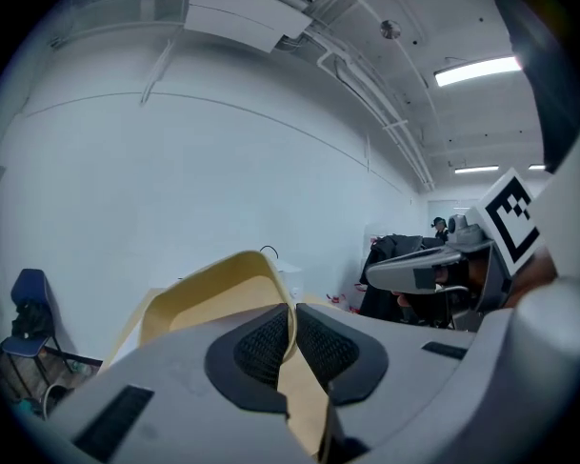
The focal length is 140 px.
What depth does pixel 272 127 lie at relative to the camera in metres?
1.04

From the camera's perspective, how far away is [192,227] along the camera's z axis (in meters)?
0.77

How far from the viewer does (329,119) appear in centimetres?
140.1

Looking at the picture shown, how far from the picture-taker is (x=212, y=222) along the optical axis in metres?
0.84

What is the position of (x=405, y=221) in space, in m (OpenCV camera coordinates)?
(2.612, -0.245, 2.772)

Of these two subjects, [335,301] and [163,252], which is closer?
[163,252]

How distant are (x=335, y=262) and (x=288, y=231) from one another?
683 millimetres

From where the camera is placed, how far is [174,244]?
2.337 ft

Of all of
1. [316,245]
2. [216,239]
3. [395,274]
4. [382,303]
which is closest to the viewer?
[395,274]

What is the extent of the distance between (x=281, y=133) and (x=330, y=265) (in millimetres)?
1312

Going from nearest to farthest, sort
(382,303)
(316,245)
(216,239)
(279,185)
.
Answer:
1. (382,303)
2. (216,239)
3. (279,185)
4. (316,245)

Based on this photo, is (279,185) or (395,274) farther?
(279,185)

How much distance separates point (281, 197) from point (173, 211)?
2.449 ft

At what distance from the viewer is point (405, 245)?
76.3cm

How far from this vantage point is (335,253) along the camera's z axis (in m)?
1.47

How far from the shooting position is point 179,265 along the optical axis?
0.73 metres

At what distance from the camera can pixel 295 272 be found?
0.50 metres

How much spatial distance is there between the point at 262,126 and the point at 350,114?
5.021 ft

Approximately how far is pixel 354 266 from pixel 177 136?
2.09 metres

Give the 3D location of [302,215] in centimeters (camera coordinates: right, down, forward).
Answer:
(10.5, -13.8, 121.5)

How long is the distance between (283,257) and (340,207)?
83.9 cm

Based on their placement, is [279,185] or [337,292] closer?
[279,185]

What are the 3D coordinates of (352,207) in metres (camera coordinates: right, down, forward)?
(0.741, -0.294, 1.613)
